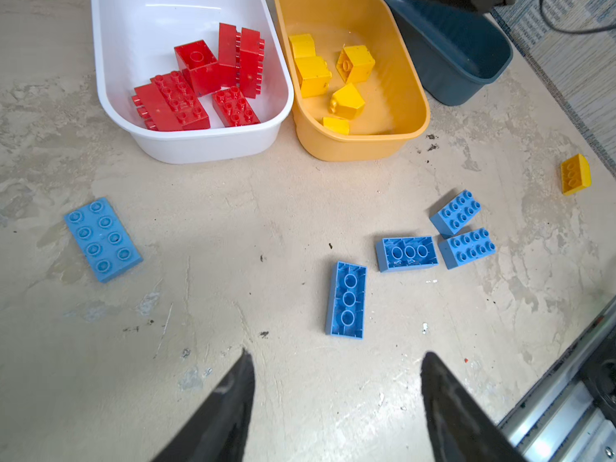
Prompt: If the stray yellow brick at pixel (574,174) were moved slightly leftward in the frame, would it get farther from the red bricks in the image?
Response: No

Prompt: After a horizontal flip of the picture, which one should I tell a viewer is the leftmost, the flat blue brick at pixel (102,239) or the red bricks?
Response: The red bricks

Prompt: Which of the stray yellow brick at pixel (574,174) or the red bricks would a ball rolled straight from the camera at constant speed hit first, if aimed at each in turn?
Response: The red bricks

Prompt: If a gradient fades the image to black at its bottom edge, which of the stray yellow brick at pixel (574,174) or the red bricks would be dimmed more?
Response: The stray yellow brick

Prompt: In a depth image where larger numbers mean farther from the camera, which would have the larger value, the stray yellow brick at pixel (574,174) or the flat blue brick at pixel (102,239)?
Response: The stray yellow brick

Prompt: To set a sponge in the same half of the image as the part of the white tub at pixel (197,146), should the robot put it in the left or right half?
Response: Left

